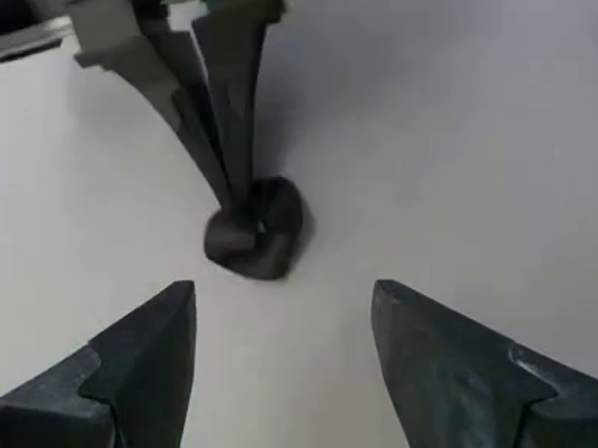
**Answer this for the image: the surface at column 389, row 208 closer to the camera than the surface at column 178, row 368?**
No.

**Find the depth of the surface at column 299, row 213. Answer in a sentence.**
It's roughly 0.196 m from the lens.

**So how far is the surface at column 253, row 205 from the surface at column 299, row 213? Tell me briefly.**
Somewhere around 0.018 m.

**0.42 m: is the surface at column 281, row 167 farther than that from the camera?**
No.

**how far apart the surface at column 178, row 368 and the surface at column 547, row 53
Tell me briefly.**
About 0.180 m.

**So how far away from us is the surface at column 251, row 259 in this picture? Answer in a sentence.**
The depth is 0.192 m.

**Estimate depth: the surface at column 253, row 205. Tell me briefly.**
Maybe 0.197 m.

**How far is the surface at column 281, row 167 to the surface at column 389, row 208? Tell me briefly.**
About 0.046 m apart.

